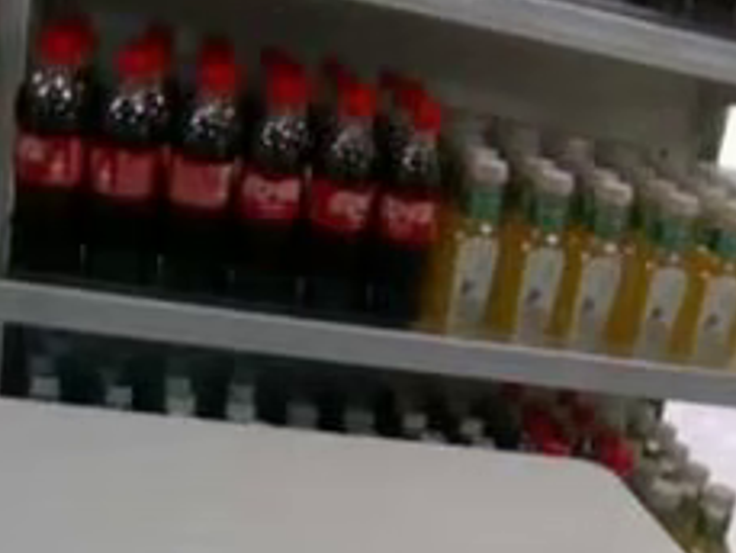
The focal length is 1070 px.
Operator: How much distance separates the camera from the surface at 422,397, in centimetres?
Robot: 137.3cm.
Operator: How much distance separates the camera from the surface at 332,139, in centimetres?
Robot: 109.4cm.
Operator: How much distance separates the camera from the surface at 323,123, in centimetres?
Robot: 111.4cm.
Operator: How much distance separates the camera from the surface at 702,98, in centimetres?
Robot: 151.2cm.
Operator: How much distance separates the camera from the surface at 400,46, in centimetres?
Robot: 141.9cm.
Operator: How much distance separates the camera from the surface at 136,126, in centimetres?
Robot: 105.9cm.
